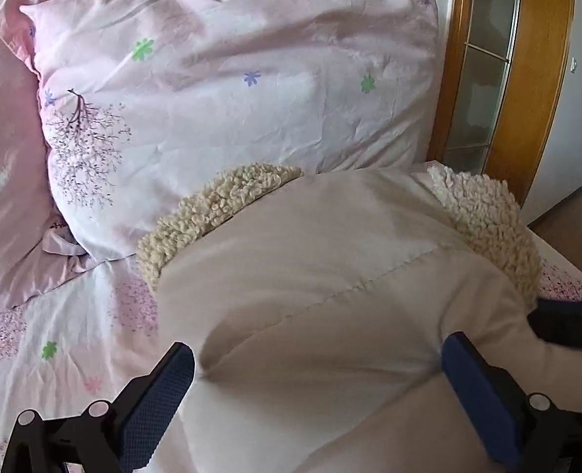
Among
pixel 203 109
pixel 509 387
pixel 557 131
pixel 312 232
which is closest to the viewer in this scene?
pixel 509 387

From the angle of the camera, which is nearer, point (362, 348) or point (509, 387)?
point (509, 387)

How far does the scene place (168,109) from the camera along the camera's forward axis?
26.9 cm

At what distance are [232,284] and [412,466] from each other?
102mm

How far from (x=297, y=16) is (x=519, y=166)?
1.53 m

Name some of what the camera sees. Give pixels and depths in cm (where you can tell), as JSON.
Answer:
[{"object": "beige quilted coat", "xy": [350, 310], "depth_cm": 10.9}, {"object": "pink floral bed sheet", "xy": [25, 344]}]

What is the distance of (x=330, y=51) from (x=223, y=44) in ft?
0.37

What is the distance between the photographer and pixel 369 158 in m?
0.40

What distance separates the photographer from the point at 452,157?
1266mm

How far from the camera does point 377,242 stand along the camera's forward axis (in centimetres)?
13.2

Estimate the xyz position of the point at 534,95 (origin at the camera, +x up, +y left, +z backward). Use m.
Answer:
(0.717, -1.138, -0.997)

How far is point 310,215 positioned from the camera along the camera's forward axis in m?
0.16

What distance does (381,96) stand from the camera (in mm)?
334

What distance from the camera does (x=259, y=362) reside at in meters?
0.10

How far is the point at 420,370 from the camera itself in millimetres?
93

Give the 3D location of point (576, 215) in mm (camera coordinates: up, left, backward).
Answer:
(270, -2691, -1933)

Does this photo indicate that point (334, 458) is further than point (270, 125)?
No

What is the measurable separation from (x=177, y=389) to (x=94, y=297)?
282 millimetres
